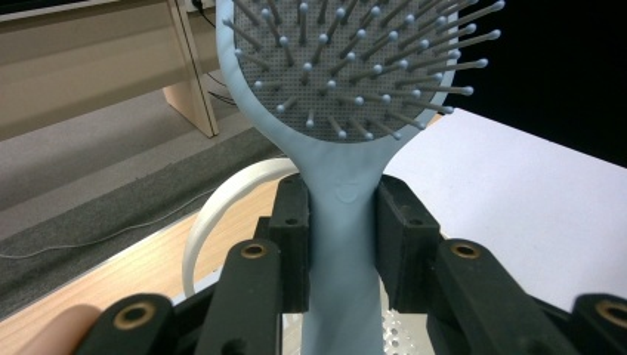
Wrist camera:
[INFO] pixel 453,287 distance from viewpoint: 62 millimeters
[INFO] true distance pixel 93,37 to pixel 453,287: 1576 millimeters
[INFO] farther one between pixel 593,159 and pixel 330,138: Pixel 593,159
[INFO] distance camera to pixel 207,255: 330 millimeters
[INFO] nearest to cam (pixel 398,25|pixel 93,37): Pixel 398,25
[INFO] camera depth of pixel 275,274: 64 millimeters
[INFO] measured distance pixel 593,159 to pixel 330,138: 436 millimeters
